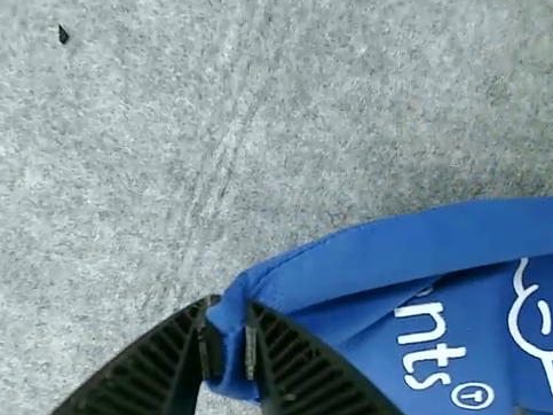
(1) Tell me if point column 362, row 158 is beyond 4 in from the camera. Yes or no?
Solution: yes
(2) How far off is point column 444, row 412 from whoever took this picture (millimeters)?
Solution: 181 mm
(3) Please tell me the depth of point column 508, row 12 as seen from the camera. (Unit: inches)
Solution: 7.1 in
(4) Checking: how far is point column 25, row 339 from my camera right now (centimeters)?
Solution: 21.3 cm
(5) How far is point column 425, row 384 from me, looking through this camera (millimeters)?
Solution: 181 mm
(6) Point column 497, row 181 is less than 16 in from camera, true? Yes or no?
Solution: yes
